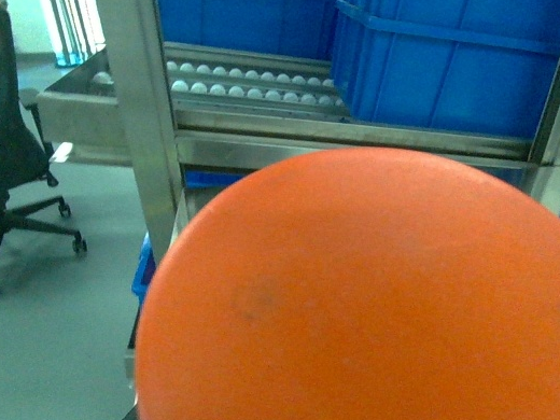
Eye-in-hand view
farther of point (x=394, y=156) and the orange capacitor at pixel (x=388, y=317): Point (x=394, y=156)
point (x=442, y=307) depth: 2.7 inches
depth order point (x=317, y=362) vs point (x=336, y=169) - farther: Point (x=336, y=169)
